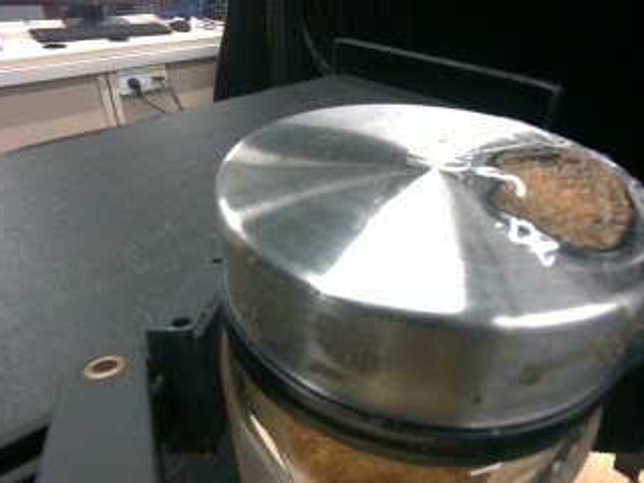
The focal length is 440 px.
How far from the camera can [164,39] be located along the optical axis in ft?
5.287

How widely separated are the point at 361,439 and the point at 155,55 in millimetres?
1719

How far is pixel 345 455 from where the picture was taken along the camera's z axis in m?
0.061

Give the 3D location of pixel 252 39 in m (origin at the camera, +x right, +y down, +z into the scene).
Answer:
(-0.223, -0.657, 1.432)

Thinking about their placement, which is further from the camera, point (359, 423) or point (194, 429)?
point (194, 429)

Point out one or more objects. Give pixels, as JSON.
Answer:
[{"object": "lid", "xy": [427, 250]}]

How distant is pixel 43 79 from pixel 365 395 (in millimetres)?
1609

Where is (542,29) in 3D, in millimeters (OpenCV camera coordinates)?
(508, -489, 970)

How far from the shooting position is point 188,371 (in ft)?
0.243

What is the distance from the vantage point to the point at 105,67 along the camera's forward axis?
1442 millimetres

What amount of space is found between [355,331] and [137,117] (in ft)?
5.714

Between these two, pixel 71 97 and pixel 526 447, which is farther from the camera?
pixel 71 97

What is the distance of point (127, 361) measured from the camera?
0.071m

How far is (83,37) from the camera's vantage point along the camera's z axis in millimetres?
1530

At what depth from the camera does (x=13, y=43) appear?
1.421 m

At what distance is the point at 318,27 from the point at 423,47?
0.420m

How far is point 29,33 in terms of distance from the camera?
1510 mm

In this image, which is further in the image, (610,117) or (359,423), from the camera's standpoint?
(610,117)
